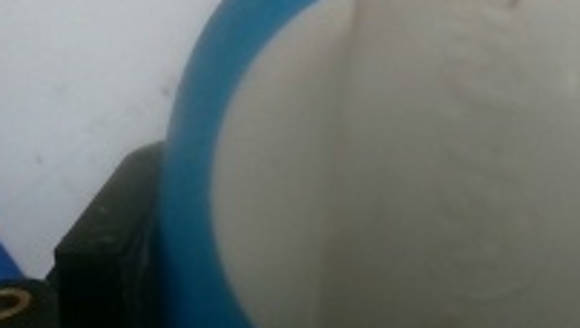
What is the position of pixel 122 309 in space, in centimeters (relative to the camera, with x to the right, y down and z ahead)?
(-1.9, 1.7, 7.2)

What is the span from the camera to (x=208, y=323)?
0.07 metres

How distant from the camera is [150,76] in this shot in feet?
1.36

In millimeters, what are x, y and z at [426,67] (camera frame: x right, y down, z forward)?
(12, -9, 57)

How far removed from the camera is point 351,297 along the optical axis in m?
0.06

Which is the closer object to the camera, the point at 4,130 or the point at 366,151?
the point at 366,151

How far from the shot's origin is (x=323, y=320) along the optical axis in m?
0.06

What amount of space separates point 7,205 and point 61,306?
374mm

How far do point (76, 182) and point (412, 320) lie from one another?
379 millimetres

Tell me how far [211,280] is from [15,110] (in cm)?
38.8

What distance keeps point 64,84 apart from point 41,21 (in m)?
0.05

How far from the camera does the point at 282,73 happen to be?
2.57 inches

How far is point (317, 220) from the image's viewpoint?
0.203ft

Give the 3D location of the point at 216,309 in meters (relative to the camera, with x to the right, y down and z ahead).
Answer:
(-0.009, 0.017, 0.074)

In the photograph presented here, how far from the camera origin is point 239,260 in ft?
0.22

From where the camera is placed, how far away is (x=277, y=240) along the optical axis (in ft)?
0.21

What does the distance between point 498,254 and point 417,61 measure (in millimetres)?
20

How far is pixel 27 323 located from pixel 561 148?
2.22 inches

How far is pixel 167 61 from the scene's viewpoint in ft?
1.36

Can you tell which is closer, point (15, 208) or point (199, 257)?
point (199, 257)

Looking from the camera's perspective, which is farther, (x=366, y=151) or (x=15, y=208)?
(x=15, y=208)
